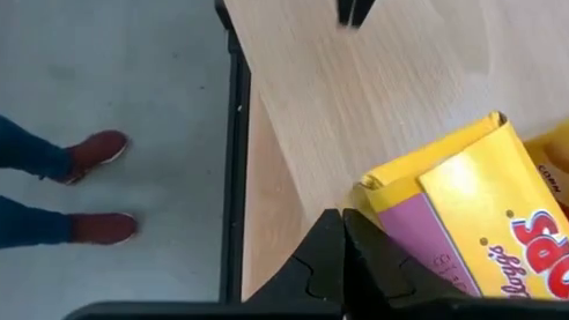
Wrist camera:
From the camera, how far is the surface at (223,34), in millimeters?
Somewhere near 1369 millimeters.

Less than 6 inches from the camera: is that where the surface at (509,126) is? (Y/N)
Y.

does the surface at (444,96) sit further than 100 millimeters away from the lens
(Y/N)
Y.

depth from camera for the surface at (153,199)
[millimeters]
The camera is 1297 millimeters from the surface at (153,199).

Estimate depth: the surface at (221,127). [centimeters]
131.8 centimeters from the camera.

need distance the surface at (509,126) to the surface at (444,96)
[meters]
Close to 0.135 meters.

